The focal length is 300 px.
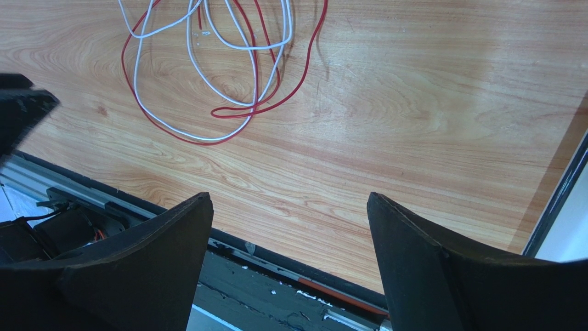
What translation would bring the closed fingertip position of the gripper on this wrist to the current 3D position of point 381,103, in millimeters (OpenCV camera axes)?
(64, -60, 57)

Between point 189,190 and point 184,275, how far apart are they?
0.804 ft

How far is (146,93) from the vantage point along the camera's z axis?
0.311m

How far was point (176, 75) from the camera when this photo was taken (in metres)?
0.282

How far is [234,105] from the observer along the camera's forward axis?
0.871 ft

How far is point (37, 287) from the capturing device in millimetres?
49

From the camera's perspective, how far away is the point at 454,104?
18.6 cm

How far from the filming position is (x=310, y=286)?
0.326 meters

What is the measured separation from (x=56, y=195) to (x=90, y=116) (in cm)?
21.7

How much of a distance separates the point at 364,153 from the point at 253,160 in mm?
106

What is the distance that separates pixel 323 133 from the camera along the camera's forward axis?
0.236 meters

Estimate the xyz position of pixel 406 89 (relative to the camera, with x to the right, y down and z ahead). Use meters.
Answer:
(0.077, -0.049, 0.196)

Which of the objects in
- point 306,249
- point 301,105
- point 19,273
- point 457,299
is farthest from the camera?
point 306,249

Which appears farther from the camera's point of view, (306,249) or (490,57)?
(306,249)

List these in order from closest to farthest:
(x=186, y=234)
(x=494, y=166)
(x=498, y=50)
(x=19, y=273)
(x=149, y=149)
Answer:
(x=19, y=273), (x=186, y=234), (x=498, y=50), (x=494, y=166), (x=149, y=149)

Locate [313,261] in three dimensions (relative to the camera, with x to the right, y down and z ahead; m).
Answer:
(0.024, 0.097, 0.296)

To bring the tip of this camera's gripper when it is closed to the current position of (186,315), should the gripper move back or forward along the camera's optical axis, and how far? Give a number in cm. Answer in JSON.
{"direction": "back", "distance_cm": 3.6}

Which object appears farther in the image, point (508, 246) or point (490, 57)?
point (508, 246)

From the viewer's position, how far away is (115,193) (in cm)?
43.2

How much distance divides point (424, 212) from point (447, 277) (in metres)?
0.165

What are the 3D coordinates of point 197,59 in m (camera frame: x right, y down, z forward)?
(-0.083, -0.094, 0.264)

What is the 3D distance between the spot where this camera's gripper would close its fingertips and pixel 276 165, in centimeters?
12.2

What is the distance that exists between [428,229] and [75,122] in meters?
0.460

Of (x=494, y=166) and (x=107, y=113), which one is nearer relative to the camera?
(x=494, y=166)

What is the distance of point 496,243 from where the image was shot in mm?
208

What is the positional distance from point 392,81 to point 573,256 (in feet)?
0.515

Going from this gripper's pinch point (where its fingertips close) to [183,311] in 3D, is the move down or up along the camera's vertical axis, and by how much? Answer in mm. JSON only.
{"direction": "down", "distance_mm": 38}
